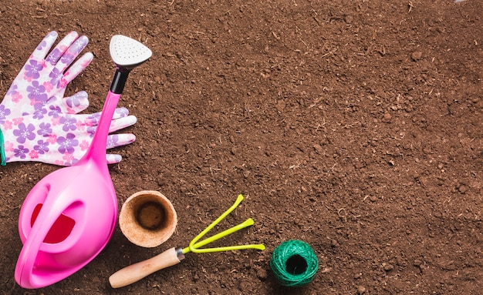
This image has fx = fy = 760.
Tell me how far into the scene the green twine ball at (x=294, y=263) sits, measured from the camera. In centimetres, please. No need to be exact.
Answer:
119 cm
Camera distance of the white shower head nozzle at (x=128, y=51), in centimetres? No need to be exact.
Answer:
106 cm
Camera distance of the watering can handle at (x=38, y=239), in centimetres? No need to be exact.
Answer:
102 cm
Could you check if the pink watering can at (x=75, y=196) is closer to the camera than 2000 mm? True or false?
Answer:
true
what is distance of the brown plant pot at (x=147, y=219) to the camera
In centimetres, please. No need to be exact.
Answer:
119 cm
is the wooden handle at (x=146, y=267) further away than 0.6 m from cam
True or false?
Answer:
true
